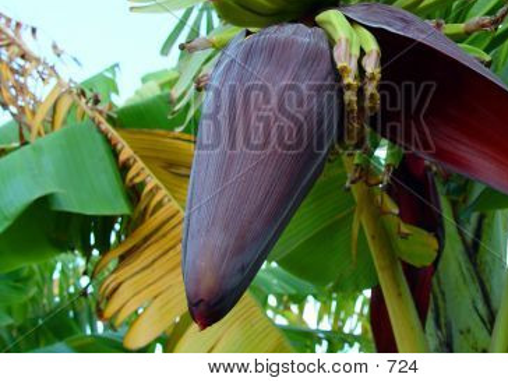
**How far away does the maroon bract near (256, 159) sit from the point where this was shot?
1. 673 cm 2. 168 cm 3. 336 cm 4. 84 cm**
4.

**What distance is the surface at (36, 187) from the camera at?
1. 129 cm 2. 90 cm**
1.

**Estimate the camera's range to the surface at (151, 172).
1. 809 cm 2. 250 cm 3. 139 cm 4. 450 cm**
3.

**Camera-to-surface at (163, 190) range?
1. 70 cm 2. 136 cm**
2.

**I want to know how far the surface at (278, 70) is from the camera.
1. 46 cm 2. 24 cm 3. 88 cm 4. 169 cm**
3.

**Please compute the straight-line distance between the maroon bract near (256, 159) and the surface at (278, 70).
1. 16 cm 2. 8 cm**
2.

